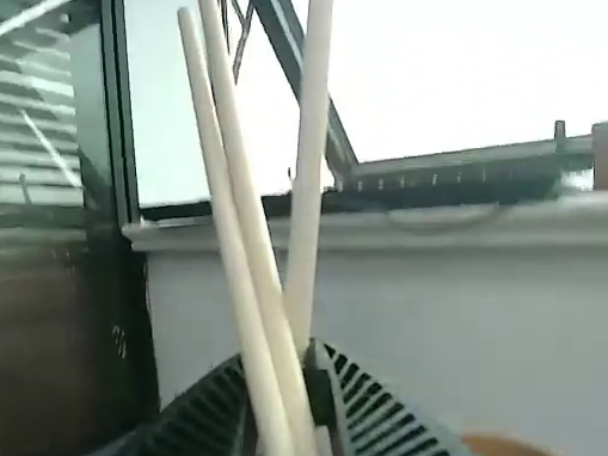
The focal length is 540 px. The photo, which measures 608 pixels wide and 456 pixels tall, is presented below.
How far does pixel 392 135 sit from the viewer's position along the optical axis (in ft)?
2.590

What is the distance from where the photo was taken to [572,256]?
1.208 ft

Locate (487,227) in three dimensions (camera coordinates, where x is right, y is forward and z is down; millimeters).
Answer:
(133, 382, -1)

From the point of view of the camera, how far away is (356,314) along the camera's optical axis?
50.7 cm

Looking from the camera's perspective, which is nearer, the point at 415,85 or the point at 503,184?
the point at 503,184

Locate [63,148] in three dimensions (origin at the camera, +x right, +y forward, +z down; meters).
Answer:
(-0.273, 0.641, -0.090)

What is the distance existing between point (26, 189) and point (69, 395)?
0.775 ft

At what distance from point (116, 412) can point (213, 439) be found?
0.647 meters

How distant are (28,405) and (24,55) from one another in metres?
0.381

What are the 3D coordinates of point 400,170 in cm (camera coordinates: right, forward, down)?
(14.2, 78.3, -8.5)

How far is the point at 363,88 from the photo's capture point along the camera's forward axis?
80.6 cm

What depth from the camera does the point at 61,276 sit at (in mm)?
627

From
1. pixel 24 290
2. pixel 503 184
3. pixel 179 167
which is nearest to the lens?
pixel 503 184

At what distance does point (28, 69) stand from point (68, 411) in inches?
15.12

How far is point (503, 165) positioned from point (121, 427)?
0.585 meters

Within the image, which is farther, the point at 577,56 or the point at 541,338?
the point at 577,56

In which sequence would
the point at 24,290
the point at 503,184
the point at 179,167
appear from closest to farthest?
the point at 503,184, the point at 24,290, the point at 179,167

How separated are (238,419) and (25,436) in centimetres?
60.0

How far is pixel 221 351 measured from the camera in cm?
64.3

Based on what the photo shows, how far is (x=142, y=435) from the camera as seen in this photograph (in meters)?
0.092

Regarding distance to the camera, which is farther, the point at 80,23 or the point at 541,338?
the point at 80,23

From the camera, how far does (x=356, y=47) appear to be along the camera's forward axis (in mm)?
801

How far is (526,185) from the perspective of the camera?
36.6cm
